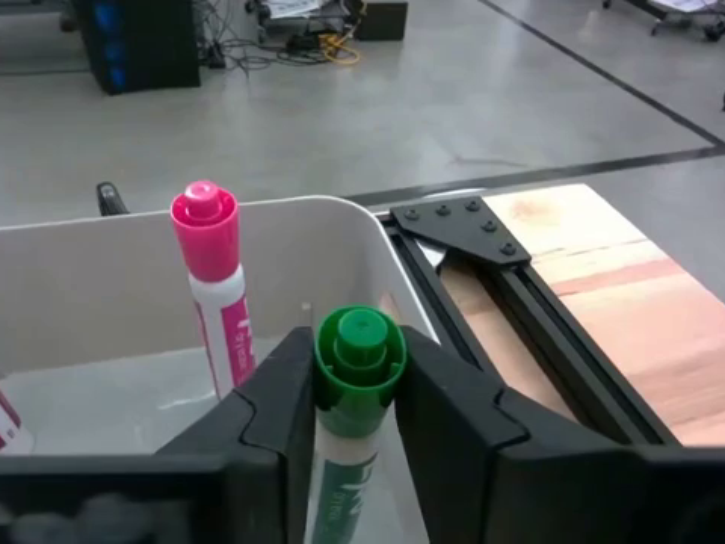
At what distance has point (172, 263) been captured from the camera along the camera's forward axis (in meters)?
0.20

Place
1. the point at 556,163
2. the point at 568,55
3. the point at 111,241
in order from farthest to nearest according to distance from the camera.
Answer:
the point at 568,55, the point at 556,163, the point at 111,241

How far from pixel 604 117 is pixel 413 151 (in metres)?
1.05

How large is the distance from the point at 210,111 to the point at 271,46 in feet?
2.76

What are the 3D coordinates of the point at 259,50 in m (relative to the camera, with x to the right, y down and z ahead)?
(-0.580, -1.237, 2.683)

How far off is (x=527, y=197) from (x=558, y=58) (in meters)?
3.03

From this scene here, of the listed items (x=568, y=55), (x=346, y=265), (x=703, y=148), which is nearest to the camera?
(x=346, y=265)

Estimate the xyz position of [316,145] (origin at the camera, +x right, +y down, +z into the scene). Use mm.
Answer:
(-194, -523, 2024)

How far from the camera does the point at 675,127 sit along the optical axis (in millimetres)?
2421

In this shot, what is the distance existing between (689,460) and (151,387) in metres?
0.22

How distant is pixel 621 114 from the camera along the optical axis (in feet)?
8.12

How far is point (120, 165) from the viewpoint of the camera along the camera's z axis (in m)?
1.79

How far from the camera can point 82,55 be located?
8.057ft

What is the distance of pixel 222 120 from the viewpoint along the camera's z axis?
2.11 meters

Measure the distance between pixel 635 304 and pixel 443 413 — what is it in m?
0.26

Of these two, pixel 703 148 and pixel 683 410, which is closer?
pixel 683 410

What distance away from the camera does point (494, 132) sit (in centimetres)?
224.0

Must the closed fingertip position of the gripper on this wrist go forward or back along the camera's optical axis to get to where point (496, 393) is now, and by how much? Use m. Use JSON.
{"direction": "back", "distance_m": 0.035}

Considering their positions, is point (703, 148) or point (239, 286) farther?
point (703, 148)

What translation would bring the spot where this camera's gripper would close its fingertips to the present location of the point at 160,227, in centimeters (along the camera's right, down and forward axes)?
(-7.9, -3.5, 7.6)

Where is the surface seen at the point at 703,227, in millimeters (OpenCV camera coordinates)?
(1216, -160, 1868)

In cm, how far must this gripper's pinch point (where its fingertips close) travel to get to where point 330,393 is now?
2.0

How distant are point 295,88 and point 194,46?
1.660ft

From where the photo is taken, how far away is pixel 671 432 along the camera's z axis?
0.21 metres

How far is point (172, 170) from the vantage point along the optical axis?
1.81 m

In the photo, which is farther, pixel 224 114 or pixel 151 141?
pixel 224 114

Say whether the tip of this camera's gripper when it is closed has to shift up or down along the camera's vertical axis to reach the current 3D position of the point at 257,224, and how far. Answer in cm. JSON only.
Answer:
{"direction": "up", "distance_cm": 3.7}
